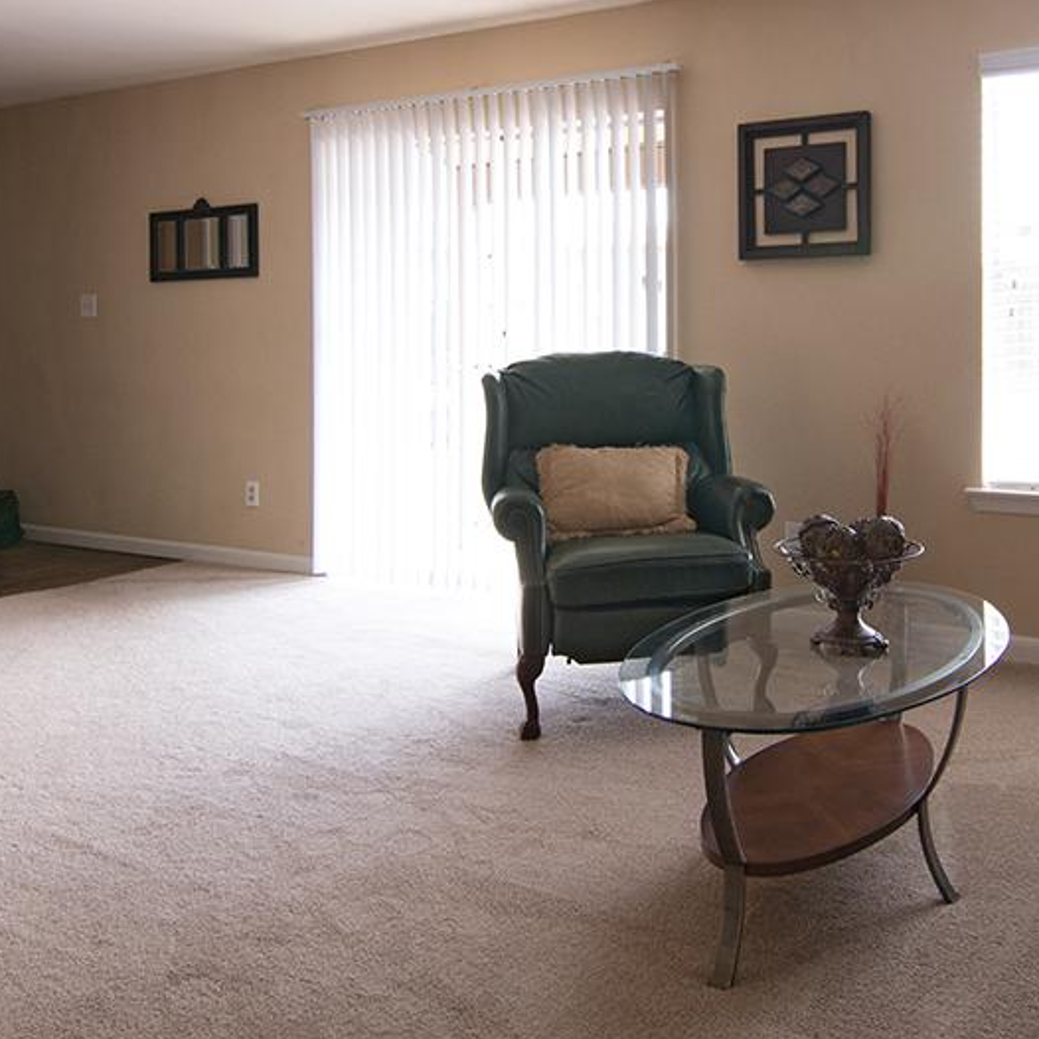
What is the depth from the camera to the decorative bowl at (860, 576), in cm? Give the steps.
Edges: (777, 550), (924, 550)
True span across the line of sight ≈ 32.4 cm
Apparent span = 924 - 777 = 147 px
Focal length ≈ 1220 px
Depth = focal length * true span / apparent span = 1220 * 32.4 / 147 = 268.9 cm
